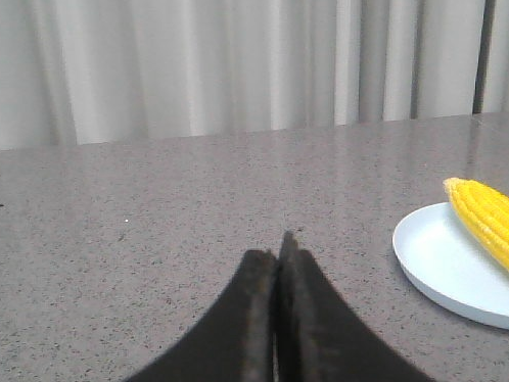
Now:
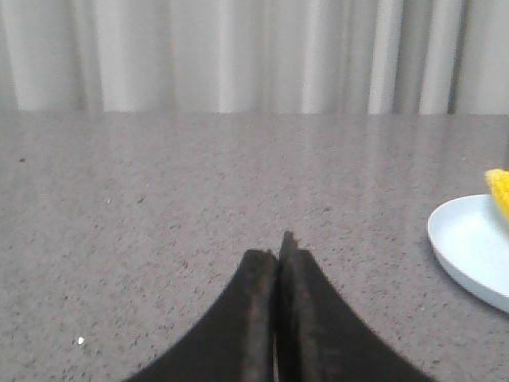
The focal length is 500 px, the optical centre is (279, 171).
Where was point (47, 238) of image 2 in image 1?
[34, 286]
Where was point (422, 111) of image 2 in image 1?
[386, 118]
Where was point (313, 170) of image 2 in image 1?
[285, 189]
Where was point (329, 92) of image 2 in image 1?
[296, 107]
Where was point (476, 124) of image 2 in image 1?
[437, 126]
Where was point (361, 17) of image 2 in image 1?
[319, 34]
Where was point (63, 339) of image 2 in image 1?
out of view
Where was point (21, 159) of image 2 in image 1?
[0, 204]
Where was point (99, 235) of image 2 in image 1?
[84, 278]
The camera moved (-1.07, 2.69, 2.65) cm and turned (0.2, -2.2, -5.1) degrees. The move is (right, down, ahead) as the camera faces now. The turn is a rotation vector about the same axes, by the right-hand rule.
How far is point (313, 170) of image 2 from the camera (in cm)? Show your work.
Same point in image 1: (285, 189)
Lens distortion: small
With the camera's turn undone = (285, 189) rotated by (-0.2, 2.2, 5.1) degrees = (302, 192)
Disparity in y = 192 - 170 = 22 px
Pixels from centre = 192 - 171 = 21 px
Depth = (focal length * move down - pixels from centre * move ahead) / disparity = (500 * 2.69 - 21 * 2.65) / 22 = (1345 - 55.65) / 22 = 1289.35 / 22 = 58.6 cm
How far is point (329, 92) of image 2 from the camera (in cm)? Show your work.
Same point in image 1: (296, 107)
Lens distortion: small
With the camera's turn undone = (296, 107) rotated by (-0.2, 2.2, 5.1) degrees = (321, 111)
Disparity in y = 111 - 92 = 19 px
Pixels from centre = 111 - 171 = -60 px
Depth = (focal length * move down - pixels from centre * move ahead) / disparity = (500 * 2.69 - (-60) * 2.65) / 19 = (1345 - (-159)) / 19 = 1504 / 19 = 79.2 cm
